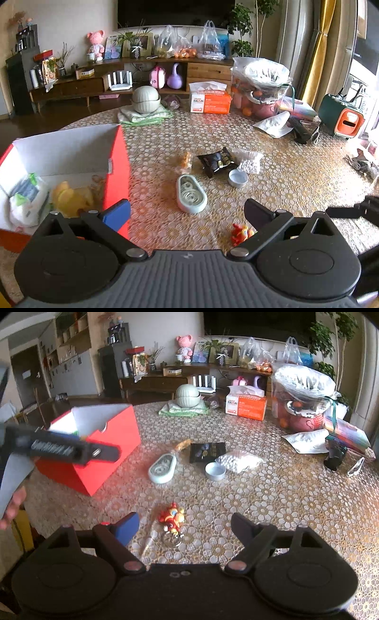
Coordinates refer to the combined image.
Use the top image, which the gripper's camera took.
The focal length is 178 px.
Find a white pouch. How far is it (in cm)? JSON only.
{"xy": [274, 124], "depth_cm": 52.4}
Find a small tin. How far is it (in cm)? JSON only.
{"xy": [237, 178], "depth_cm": 35.5}
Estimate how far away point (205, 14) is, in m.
1.327
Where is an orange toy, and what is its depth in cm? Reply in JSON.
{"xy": [186, 160], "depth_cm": 37.0}
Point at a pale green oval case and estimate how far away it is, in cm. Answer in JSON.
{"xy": [191, 193], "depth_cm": 31.0}
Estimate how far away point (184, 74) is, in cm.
160.1
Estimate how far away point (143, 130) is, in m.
0.487
